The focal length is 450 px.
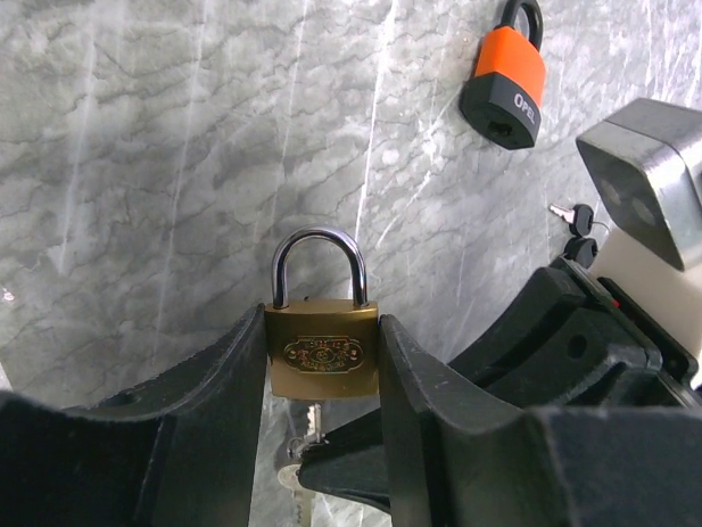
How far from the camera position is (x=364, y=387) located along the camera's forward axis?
0.490 feet

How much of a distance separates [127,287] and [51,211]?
3.0 centimetres

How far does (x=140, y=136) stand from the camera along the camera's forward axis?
0.429ft

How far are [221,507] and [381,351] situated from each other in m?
0.055

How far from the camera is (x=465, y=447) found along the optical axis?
47 mm

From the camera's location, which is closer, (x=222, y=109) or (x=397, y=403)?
(x=397, y=403)

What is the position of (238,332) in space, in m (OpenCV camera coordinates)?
(-0.030, 0.018, 0.117)

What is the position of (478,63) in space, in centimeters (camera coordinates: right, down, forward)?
(6.1, -9.6, 21.4)

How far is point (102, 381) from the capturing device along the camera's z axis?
0.441 feet

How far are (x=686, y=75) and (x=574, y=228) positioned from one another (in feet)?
0.768

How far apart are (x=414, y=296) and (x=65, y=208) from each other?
0.151 metres

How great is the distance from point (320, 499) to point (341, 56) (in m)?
0.190

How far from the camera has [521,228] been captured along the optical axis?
27.1 centimetres

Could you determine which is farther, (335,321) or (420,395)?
(335,321)

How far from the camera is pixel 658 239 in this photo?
13.8cm

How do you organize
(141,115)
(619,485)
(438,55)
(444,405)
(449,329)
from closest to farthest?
(619,485) → (444,405) → (141,115) → (438,55) → (449,329)

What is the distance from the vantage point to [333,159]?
0.578 ft

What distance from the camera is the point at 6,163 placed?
112 millimetres

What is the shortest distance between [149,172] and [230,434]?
0.085 metres

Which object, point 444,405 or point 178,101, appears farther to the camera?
point 178,101

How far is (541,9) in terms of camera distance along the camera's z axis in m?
0.249

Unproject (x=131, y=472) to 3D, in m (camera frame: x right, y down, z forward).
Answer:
(-0.026, 0.025, 0.052)

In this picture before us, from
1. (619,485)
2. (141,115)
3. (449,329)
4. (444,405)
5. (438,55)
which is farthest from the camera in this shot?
(449,329)
